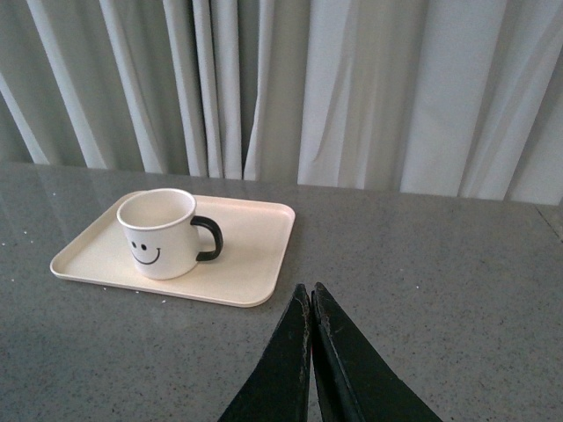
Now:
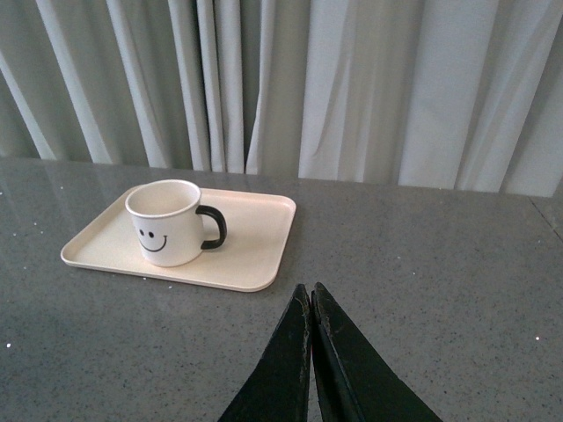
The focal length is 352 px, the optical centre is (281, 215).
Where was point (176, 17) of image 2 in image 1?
[171, 19]
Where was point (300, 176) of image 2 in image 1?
[299, 182]
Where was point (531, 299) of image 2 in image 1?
[540, 315]
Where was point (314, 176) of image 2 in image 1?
[314, 182]
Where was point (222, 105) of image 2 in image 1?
[219, 109]
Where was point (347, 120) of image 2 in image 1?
[348, 126]
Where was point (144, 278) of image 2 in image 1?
[137, 292]
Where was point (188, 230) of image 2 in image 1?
[183, 242]
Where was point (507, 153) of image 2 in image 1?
[512, 160]
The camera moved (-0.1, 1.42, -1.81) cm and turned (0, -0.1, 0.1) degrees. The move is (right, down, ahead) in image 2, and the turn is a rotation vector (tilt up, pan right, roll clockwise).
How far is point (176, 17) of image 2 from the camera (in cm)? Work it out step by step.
Same point in image 1: (171, 19)
Lens distortion: small
Corrected for the turn = (171, 19) rotated by (0, 0.1, -0.1) degrees = (171, 19)
Shift in x = 171 - 176 = -5 px, too small to triangulate
Estimated depth ≈ 54.8 cm
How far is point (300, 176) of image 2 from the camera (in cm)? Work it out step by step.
Same point in image 1: (299, 182)
Lens distortion: small
Corrected for the turn = (299, 182) rotated by (0, 0.1, -0.1) degrees = (300, 182)
Shift in y = 182 - 176 = 6 px, too small to triangulate
Estimated depth ≈ 69.3 cm
